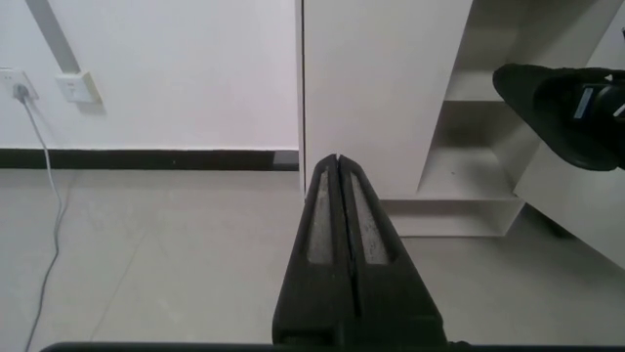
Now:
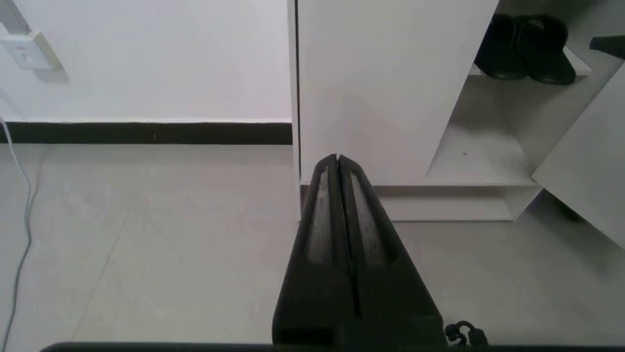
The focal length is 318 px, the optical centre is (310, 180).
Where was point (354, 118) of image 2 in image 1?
[351, 136]
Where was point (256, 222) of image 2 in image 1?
[264, 237]
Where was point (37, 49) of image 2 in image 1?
[84, 85]
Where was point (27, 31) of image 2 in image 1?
[77, 71]
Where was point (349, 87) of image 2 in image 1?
[346, 108]
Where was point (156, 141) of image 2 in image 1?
[175, 167]
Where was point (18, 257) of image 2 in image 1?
[45, 266]
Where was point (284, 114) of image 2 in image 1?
[292, 142]
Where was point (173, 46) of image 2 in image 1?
[197, 83]
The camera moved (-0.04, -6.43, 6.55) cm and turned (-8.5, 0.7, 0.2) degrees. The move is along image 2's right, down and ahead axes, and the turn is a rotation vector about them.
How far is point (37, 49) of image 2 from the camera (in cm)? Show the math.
In image 1: (84, 85)
Lens distortion: small
With the camera's turn undone = (84, 85) rotated by (8.5, -0.7, -0.2) degrees = (64, 31)
Disparity in x = 64 - 37 = 27 px
Pixels from centre = 64 - 310 = -246 px
Depth = (focal length · move right - pixels from centre · move ahead) / disparity = (318 · (-0.04) - (-246) · 6.55) / 27 = (-12.72 - (-1611.3)) / 27 = 1598.58 / 27 = 59.2 cm
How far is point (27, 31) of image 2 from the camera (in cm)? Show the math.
In image 1: (77, 71)
Lens distortion: small
With the camera's turn undone = (77, 71) rotated by (8.5, -0.7, -0.2) degrees = (55, 15)
Disparity in x = 55 - 27 = 28 px
Pixels from centre = 55 - 310 = -255 px
Depth = (focal length · move right - pixels from centre · move ahead) / disparity = (318 · (-0.04) - (-255) · 6.55) / 28 = (-12.72 - (-1670.25)) / 28 = 1657.53 / 28 = 59.2 cm
